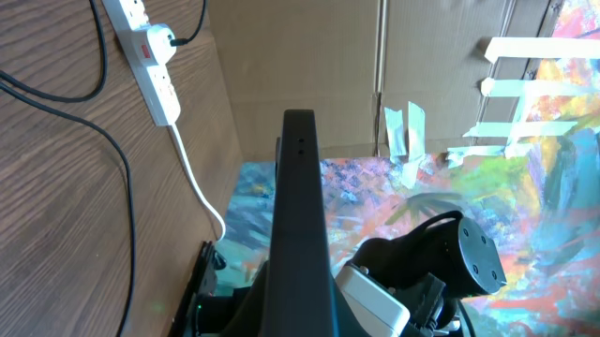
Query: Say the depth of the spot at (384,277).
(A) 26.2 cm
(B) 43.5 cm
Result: A
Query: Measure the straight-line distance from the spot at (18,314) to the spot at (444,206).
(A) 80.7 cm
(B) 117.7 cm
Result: B
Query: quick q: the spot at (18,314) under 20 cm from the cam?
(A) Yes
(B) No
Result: B
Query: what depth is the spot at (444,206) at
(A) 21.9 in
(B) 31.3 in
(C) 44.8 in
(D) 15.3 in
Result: C
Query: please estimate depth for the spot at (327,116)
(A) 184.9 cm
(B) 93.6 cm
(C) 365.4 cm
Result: B
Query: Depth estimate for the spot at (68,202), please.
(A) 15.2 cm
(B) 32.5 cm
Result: B
